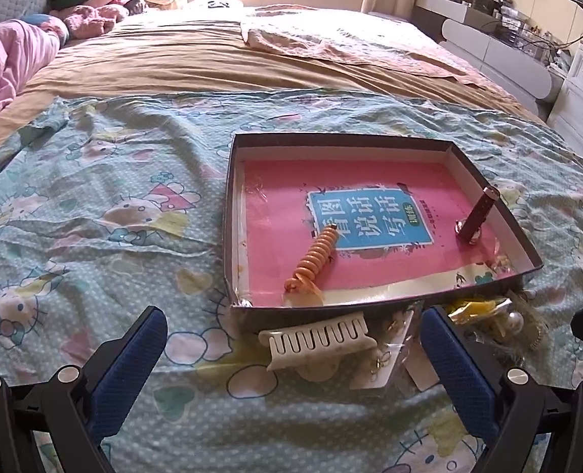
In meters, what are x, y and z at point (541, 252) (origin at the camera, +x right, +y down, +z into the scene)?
(0.321, 0.025, 0.305)

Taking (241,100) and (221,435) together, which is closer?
(221,435)

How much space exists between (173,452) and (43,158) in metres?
0.45

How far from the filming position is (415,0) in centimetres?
200.3

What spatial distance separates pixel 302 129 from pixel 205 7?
2.12 metres

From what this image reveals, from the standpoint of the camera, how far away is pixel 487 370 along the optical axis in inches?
2.75

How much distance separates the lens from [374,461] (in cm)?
16.2

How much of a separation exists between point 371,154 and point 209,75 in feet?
1.33

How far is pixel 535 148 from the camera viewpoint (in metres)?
0.50

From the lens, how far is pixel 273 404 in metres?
0.18

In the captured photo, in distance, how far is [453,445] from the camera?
165 millimetres

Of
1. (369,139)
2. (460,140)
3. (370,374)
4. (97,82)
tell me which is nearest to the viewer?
(370,374)

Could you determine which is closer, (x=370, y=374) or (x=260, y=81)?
(x=370, y=374)

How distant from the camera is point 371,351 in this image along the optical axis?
0.663ft

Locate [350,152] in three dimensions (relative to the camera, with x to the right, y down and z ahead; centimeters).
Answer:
(7.5, -10.7, 38.3)

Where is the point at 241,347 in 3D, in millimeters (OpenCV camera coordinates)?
(-36, 82, 216)

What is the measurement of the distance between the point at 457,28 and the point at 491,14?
0.36 metres

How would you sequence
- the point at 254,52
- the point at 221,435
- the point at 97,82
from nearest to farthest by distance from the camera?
1. the point at 221,435
2. the point at 97,82
3. the point at 254,52

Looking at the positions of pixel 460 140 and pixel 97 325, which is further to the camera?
pixel 460 140

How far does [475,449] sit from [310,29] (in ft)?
3.90

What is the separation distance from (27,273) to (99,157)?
0.664 feet

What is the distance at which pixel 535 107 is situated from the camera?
1128mm

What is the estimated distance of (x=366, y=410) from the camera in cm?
17.9
